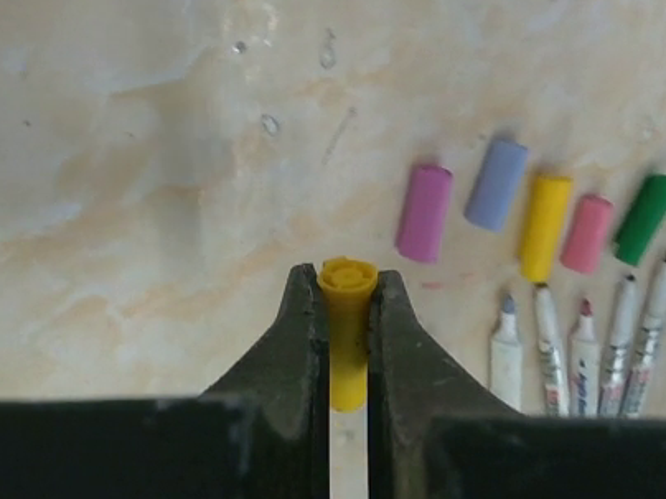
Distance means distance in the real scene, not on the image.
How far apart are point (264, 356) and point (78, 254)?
0.087 meters

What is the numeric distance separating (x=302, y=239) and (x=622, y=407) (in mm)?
237

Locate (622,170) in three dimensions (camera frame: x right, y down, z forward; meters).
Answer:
(0.119, -0.032, 0.258)

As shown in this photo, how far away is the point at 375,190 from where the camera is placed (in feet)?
0.655

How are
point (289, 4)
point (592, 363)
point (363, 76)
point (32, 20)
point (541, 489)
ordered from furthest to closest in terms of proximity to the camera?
1. point (592, 363)
2. point (363, 76)
3. point (289, 4)
4. point (32, 20)
5. point (541, 489)

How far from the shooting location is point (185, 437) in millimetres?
34

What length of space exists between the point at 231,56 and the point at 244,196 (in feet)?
0.128

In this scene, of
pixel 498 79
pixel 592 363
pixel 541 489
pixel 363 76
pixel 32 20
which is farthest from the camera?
pixel 592 363

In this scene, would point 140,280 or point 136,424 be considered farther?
point 140,280

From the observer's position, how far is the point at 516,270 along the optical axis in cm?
25.2

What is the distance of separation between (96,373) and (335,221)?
3.14 inches

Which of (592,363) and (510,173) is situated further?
(592,363)

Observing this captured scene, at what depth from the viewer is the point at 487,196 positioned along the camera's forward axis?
0.709 feet

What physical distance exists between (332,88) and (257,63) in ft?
0.078

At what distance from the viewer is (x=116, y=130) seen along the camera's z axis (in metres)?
0.153

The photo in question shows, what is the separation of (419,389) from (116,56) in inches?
4.18

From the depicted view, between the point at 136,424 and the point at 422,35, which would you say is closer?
the point at 136,424

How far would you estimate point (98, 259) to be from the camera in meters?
0.165

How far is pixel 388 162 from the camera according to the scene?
19.7cm

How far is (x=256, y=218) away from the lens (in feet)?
0.599

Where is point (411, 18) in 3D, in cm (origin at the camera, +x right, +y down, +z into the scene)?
(2.2, -6.5, 17.8)

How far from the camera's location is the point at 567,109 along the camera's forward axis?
0.743ft

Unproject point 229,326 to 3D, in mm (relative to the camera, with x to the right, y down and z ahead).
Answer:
(-31, 23, 196)
